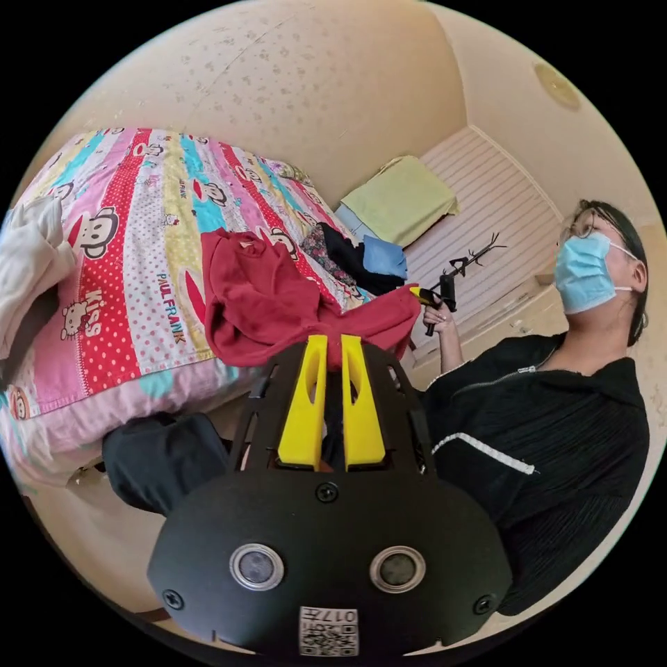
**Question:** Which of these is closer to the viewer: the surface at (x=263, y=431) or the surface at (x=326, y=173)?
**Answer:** surface at (x=263, y=431)

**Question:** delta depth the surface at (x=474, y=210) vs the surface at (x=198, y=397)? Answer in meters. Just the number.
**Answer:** 1.50

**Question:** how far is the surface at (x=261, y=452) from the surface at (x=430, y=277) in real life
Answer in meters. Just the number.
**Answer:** 2.96

